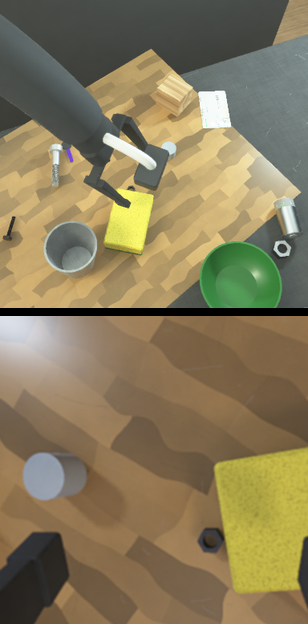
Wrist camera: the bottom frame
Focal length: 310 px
Q1. Need depth of the nut at pixel x=205, y=545 from the camera. No need to be exact.
A1. Looks like 0.17 metres.

Q2. Distance between pixel x=179, y=608 and the cap at pixel x=53, y=475 please
No need to be exact.
A2. Estimated: 0.11 metres.

Q3. How far does the camera sit from the cap at pixel x=53, y=475? No need to be exact.
A3. Maybe 0.18 metres.

Q4. Between pixel x=242, y=494 and pixel x=132, y=480, which is further from where the shot was taken?
A4. Pixel x=132, y=480 sits farther back.

Q5. Work out how far pixel x=179, y=608 is from the camera's viewpoint. No need to be exact.
A5. That's 0.18 metres.

Q6. Tell me the distance from the camera to pixel x=286, y=373. No need to be exact.
A6. Its depth is about 0.15 metres.

